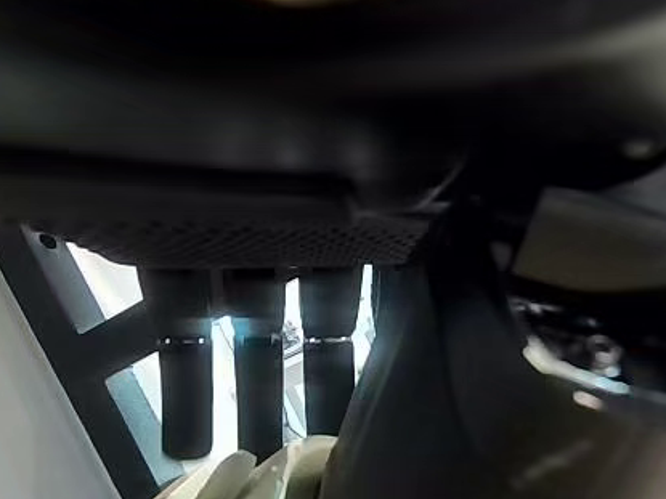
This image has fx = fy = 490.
Please report the distance between the lens and pixel (135, 196).
A. 121 millimetres
B. 86 millimetres
C. 61 millimetres
D. 171 millimetres
C.

How far do you reckon pixel (389, 288) is from pixel (166, 305)?
A. 85 millimetres
B. 173 millimetres
A.

How far from the camera would you say pixel (166, 305) is?
A. 92 millimetres
B. 134 millimetres
B.

Less than 100 millimetres between the lens and pixel (625, 454)?
A. Yes
B. No
A.

Roughly how far is pixel (162, 89) from pixel (135, 196) in the actual scene?
15 millimetres

What is the depth value of pixel (162, 89)?
A. 26 millimetres
B. 52 millimetres
B.

If you measured straight from pixel (625, 454) to pixel (576, 210) with a ruler, what would you get?
A. 50 millimetres
B. 26 millimetres
B.

